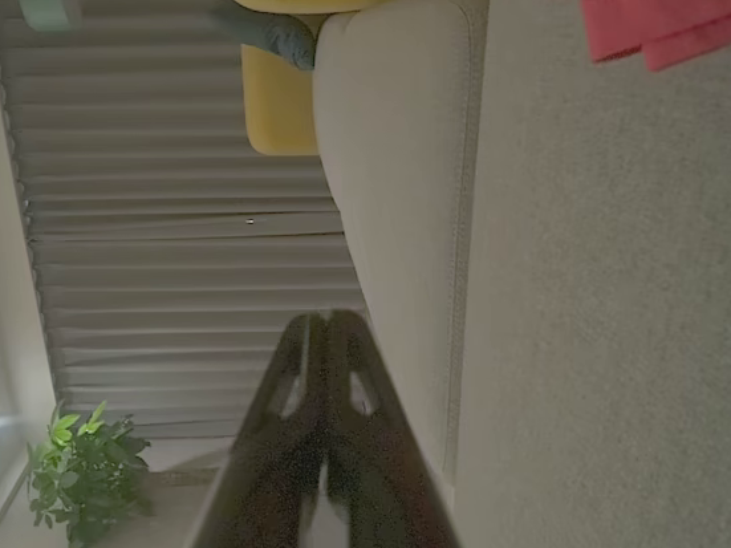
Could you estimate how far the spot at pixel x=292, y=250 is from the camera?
400.6 centimeters

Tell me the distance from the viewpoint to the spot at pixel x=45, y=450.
355.4 centimeters

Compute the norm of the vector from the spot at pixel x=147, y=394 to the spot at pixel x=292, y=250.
139.8 centimeters

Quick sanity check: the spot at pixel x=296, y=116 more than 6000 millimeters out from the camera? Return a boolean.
false

